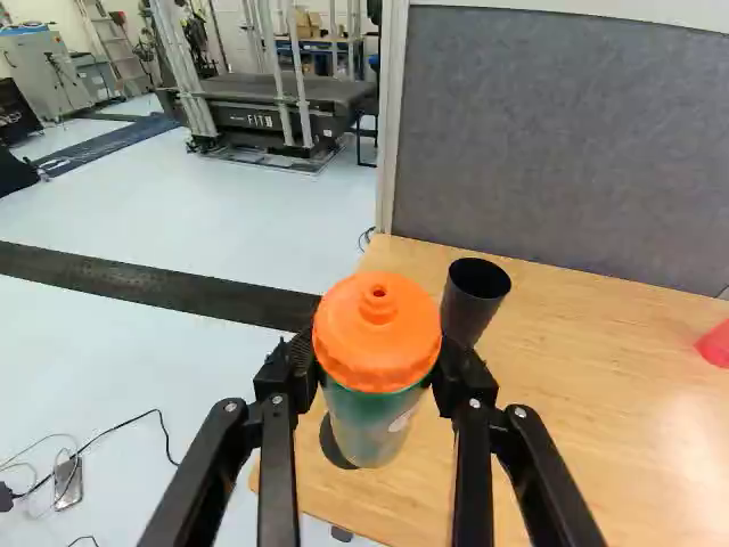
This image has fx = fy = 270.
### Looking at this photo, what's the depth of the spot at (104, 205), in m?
2.238 m

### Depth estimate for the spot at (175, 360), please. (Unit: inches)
48.7 in

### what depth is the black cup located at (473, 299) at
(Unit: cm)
36.6 cm

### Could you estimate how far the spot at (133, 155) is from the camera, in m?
3.049 m

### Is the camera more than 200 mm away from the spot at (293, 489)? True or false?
false

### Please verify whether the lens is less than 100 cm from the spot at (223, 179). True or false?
false

